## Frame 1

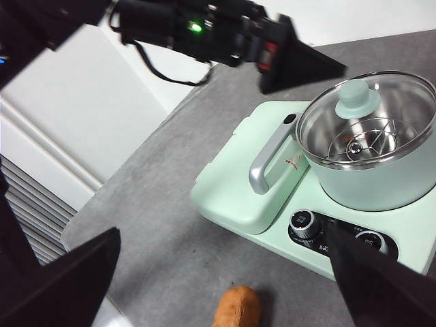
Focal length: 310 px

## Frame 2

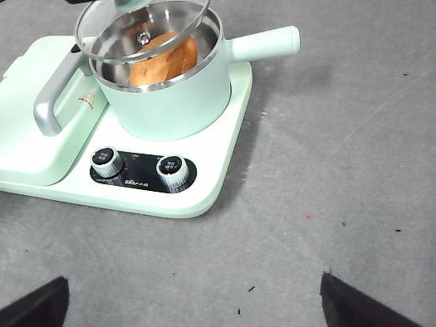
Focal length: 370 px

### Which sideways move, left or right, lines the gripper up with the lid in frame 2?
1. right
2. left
2

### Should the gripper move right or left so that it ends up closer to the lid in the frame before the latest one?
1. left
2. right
2

